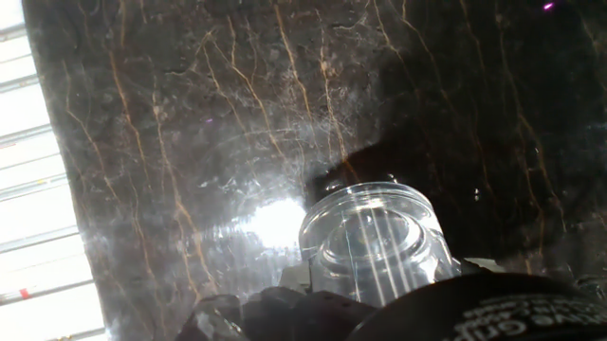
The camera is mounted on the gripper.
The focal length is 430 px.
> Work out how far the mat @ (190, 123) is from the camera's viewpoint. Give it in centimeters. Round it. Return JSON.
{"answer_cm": 37}
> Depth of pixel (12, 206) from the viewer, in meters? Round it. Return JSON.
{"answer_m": 0.38}
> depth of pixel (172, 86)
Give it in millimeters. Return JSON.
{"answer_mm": 367}
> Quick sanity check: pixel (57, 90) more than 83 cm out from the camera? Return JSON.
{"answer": false}
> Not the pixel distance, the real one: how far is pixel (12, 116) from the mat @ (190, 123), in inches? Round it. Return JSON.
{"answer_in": 6}
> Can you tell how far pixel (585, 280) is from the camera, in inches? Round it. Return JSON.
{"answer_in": 14}
